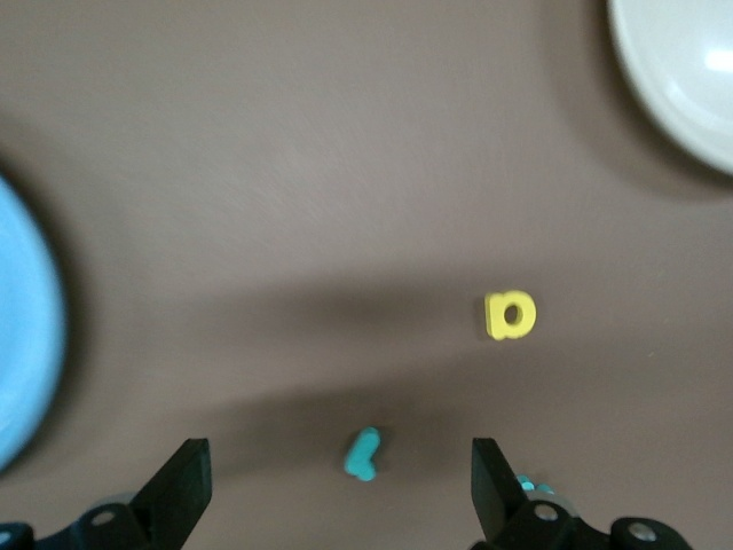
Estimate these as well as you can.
Stitching this image onto the right end of a panorama, would the blue plate located at <31, 300> sit nearer the stitch line than the far edge?
Answer: yes
If you guide a person facing the camera toward the yellow letter by clock directions, with 12 straight ahead, is it closer to 9 o'clock or 3 o'clock?
Answer: 9 o'clock
If the gripper pulled the yellow letter sideways toward itself, which way would the yellow letter slide, left or right, from the camera's view?
Answer: left
